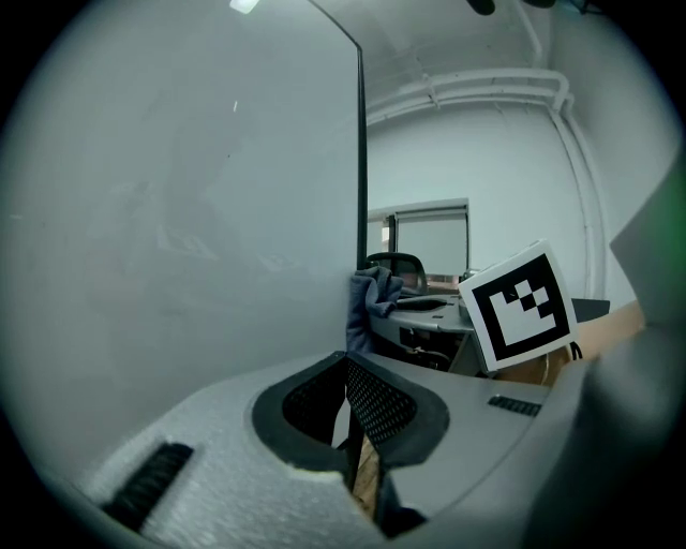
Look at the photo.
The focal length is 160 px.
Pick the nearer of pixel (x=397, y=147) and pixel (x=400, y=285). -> pixel (x=400, y=285)
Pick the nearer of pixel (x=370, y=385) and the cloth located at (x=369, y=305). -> pixel (x=370, y=385)
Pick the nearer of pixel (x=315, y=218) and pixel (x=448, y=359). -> pixel (x=448, y=359)
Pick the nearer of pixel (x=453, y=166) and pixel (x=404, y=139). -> pixel (x=453, y=166)
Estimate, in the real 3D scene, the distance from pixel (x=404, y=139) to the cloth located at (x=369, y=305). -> 204.8 cm
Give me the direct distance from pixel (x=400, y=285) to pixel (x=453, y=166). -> 171.6 cm
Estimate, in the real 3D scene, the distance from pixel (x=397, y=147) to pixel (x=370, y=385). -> 210.0 cm
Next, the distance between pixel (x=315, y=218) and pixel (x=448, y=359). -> 19.1 cm
